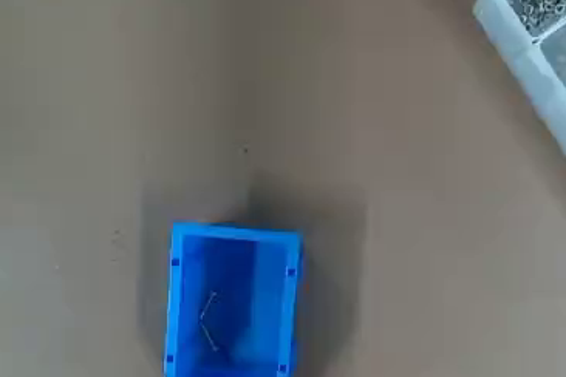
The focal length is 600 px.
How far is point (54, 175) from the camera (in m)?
0.59
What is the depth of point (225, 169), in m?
0.59
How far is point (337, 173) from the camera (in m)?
0.59
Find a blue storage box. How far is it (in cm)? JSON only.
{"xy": [232, 275], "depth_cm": 60.5}
